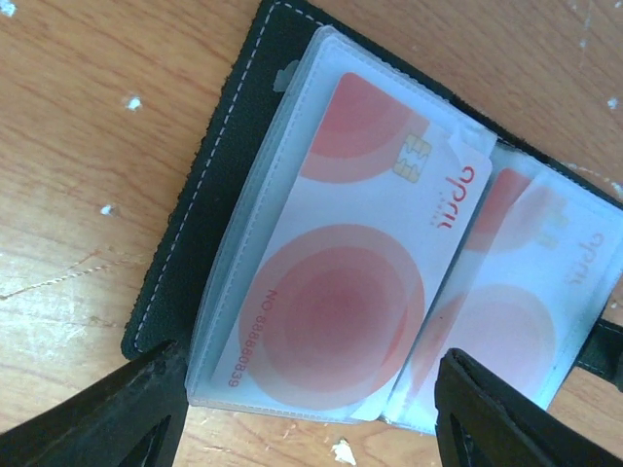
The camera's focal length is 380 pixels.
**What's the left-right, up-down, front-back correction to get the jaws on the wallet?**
Right 0.012 metres, then up 0.027 metres, then forward 0.020 metres

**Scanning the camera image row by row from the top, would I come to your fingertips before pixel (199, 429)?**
Yes

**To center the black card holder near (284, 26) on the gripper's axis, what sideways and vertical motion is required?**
Left 0.009 metres, then up 0.075 metres

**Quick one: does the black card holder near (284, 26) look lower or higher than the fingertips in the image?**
Higher

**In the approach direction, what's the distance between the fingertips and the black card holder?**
0.038 metres

